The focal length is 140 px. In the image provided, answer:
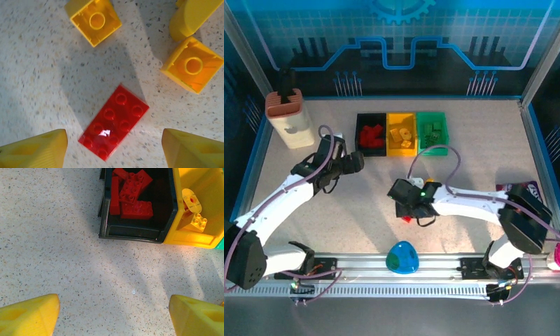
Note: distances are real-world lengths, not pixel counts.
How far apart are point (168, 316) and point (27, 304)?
252mm

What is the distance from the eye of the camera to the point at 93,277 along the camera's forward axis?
23.7 cm

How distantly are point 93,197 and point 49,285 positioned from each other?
0.186 m

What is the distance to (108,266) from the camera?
24.9 cm

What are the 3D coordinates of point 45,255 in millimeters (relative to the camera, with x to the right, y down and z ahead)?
(-111, 7, 227)

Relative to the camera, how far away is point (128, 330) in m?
0.229

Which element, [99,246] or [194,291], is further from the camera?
[194,291]

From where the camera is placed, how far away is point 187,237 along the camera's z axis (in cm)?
25.6

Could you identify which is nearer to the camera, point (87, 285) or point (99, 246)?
point (87, 285)

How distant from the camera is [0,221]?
0.733 feet

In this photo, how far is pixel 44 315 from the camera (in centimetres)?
7.6

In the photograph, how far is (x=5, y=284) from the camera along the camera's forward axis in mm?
203

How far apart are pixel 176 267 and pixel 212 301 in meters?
0.104

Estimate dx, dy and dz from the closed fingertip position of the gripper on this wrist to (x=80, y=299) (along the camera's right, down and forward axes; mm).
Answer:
(-53, 43, 130)

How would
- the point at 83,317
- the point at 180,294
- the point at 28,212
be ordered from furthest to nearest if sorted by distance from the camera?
the point at 180,294
the point at 28,212
the point at 83,317

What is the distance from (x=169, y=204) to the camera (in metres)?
0.227

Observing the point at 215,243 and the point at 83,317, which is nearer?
the point at 83,317

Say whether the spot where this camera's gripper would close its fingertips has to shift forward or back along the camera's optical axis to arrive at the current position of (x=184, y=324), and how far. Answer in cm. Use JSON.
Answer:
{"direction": "back", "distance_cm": 1.9}

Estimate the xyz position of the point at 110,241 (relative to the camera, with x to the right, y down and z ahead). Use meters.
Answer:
(-0.003, -0.020, 0.262)

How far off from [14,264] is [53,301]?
0.567ft

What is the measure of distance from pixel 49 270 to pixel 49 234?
0.211 feet

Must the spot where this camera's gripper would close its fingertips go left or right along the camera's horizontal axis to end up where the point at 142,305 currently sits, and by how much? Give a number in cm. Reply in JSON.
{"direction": "right", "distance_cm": 5.3}

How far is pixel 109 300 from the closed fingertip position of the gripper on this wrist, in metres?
0.149

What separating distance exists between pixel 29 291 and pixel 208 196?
1.282 feet

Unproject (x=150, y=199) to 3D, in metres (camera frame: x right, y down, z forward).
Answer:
(0.082, -0.110, 0.286)

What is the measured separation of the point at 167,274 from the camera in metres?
0.274

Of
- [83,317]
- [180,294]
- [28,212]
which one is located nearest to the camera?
[83,317]
